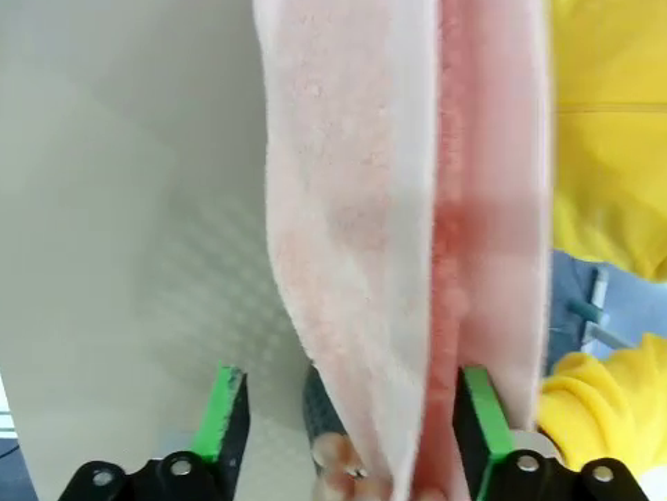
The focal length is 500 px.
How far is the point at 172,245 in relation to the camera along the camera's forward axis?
19.39 inches

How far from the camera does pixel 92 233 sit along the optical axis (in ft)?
1.52

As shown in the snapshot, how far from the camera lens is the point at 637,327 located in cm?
201.1

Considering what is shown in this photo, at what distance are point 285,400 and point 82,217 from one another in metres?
0.31

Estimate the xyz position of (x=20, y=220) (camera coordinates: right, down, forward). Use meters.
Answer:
(-0.317, -0.032, 0.439)

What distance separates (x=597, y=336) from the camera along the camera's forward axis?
1871mm

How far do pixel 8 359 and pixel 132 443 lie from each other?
176 mm

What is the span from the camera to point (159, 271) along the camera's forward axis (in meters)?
0.49

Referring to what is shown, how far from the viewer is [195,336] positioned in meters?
0.52

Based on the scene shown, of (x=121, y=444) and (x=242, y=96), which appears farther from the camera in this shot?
(x=121, y=444)

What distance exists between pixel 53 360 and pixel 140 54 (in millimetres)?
335

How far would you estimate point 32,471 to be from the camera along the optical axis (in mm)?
502

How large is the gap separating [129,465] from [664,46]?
0.74m

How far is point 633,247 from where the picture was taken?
17.91 inches

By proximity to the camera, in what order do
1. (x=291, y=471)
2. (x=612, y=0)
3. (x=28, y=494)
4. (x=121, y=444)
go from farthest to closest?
(x=28, y=494)
(x=291, y=471)
(x=121, y=444)
(x=612, y=0)

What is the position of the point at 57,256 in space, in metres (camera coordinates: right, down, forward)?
(-0.282, 0.005, 0.459)

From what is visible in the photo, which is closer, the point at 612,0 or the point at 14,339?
the point at 612,0

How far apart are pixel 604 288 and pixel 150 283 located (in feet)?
6.18

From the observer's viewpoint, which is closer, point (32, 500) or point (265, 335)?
point (265, 335)

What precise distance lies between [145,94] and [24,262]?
0.698ft

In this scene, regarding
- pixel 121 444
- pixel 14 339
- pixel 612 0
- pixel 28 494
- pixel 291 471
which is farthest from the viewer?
pixel 28 494

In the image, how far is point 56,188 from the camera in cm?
44.4

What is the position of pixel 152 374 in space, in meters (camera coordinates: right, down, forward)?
(-0.200, 0.136, 0.519)
